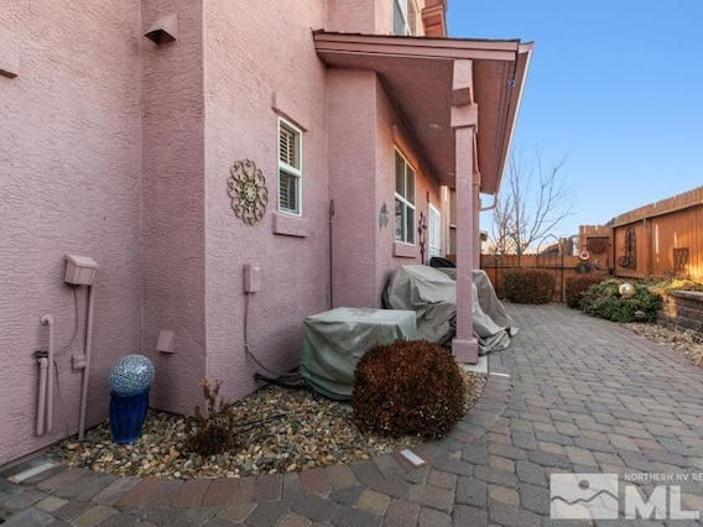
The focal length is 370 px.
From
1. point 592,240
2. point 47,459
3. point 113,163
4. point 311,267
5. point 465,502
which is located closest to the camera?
point 465,502

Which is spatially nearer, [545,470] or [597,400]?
[545,470]

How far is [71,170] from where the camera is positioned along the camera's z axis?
2.70 metres

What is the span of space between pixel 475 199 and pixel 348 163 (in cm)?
616

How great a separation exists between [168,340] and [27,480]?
119 centimetres

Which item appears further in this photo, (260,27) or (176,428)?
(260,27)

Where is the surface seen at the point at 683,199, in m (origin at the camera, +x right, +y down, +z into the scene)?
(6.62, -1.27, 7.50)

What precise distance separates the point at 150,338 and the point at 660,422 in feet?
14.2

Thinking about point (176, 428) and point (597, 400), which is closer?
point (176, 428)

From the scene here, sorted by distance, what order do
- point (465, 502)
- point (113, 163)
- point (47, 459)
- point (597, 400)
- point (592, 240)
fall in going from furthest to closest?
point (592, 240)
point (597, 400)
point (113, 163)
point (47, 459)
point (465, 502)

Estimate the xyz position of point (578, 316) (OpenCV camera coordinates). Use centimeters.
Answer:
(532, 123, 879)

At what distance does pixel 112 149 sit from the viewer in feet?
9.85

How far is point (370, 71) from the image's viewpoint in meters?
5.13

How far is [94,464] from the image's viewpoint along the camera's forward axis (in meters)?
2.42

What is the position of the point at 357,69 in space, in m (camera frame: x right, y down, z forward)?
(0.07, -2.72, 5.21)

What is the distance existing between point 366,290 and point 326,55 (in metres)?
3.25

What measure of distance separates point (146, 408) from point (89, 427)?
1.68 feet

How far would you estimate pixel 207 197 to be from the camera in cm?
307

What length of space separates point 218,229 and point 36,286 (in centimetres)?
129

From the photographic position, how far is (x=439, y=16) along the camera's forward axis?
31.6 feet

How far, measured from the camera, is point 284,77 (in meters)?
4.21

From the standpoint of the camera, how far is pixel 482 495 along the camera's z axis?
2108 millimetres

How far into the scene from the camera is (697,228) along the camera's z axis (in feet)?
23.1
